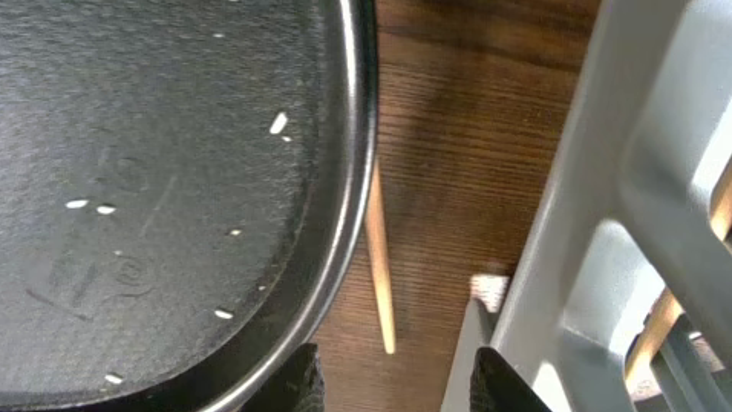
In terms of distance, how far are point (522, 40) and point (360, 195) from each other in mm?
61

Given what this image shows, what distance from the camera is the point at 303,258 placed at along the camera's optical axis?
6.37 inches

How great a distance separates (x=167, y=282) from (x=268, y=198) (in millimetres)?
56

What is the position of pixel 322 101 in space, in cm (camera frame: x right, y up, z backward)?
(-1.2, 2.9, -14.0)

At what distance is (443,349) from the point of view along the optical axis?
7.86 inches

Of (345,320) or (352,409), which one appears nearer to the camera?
(345,320)

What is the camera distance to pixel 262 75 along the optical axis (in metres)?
0.138

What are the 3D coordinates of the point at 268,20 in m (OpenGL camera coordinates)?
(-0.025, 0.048, -0.129)

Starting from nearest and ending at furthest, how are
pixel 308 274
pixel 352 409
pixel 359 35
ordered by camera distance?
pixel 359 35
pixel 308 274
pixel 352 409

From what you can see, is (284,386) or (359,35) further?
(359,35)

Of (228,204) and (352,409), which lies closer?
(228,204)

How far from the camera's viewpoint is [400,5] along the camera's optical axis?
0.126m

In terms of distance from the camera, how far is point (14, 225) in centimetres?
17.4

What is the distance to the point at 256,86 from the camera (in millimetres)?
139

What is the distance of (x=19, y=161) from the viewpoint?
0.523 feet

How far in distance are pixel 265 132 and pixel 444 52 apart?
5.6cm

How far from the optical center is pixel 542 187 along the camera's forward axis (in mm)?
153

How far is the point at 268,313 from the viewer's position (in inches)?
6.91

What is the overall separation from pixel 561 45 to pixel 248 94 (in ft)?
0.284

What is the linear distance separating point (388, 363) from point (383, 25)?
0.449 feet

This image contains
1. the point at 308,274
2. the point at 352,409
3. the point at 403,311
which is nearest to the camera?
the point at 308,274

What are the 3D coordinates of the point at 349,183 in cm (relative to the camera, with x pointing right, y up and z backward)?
(-0.4, 0.7, -14.3)

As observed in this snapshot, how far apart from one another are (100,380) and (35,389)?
3.3 cm
